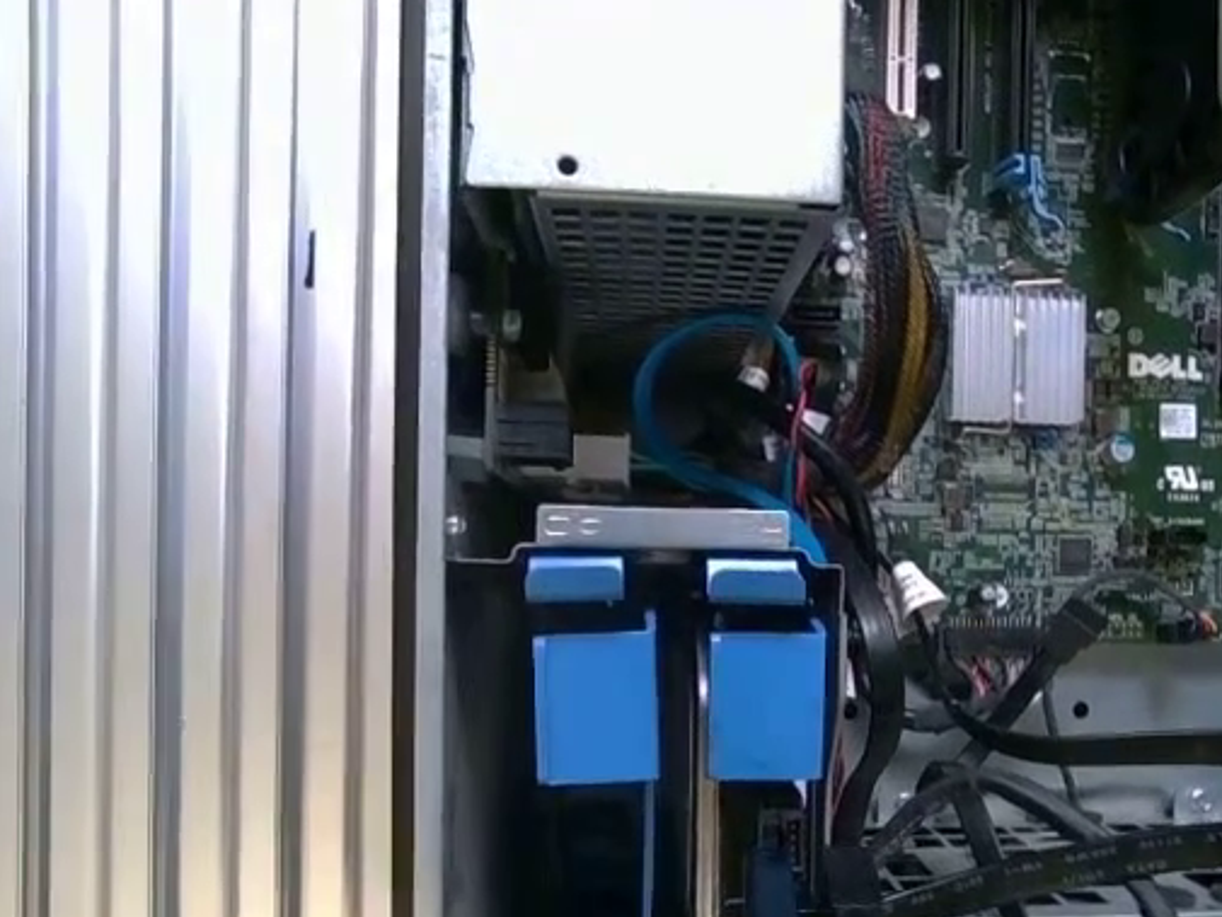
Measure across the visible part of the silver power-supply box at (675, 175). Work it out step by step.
Actual size ~ 6.1 cm
Opposite edges: (463, 175), (840, 175)
Size in the image = 840 - 463 = 377 px
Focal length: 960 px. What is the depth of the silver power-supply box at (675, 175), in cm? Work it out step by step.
Depth = focal length * actual size / size in the image = 960 * 6.1 / 377 = 15.5 cm
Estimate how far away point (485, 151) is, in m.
0.152
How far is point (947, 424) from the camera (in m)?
0.308
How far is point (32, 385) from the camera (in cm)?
29.8
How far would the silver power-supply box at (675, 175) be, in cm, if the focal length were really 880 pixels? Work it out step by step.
Depth = focal length * actual size / size in the image = 880 * 6.1 / 377 = 14.2 cm
